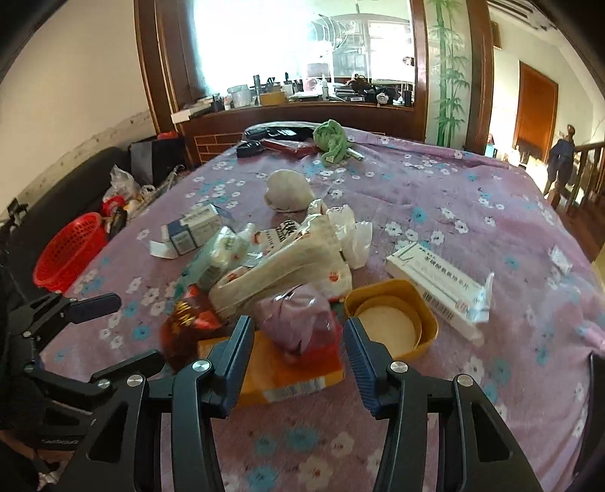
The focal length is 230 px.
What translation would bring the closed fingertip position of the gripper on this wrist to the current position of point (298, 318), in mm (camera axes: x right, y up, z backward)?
(-1, 3, -4)

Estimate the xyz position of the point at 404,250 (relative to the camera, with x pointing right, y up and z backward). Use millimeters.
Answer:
(112, 11, -226)

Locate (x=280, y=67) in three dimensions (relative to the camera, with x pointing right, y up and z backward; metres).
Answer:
(-0.079, 0.883, -0.785)

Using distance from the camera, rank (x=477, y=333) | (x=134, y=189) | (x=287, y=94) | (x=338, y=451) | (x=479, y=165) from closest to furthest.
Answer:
(x=338, y=451)
(x=477, y=333)
(x=479, y=165)
(x=287, y=94)
(x=134, y=189)

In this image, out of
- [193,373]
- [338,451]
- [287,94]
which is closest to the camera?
[193,373]

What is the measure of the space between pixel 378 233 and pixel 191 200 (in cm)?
32.4

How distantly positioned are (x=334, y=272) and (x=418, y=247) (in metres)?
0.116

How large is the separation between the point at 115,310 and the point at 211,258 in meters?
0.111

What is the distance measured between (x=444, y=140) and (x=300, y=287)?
100.9 centimetres

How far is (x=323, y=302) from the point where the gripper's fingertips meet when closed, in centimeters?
2.3

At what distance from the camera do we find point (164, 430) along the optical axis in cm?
12.5

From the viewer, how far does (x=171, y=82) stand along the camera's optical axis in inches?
34.02

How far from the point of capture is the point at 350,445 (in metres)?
0.118

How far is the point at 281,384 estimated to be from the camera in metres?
0.135

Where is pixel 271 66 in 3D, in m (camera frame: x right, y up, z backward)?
(-0.125, 0.910, -0.792)

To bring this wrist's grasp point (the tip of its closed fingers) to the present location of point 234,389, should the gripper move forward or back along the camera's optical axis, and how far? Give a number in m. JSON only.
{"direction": "back", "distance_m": 0.056}

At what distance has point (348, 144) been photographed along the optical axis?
513mm

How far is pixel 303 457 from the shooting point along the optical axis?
0.115m

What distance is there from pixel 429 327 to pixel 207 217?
0.870 ft

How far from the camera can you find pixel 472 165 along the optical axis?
0.428 meters

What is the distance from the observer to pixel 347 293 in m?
0.179

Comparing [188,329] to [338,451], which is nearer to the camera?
[338,451]

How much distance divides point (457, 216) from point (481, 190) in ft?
0.504

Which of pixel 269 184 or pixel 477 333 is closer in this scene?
pixel 477 333

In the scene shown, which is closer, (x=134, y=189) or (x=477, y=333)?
(x=477, y=333)

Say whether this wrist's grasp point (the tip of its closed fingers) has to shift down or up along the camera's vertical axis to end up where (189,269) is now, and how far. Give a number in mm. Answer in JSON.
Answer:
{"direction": "up", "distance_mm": 29}

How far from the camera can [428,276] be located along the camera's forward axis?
19.8 centimetres
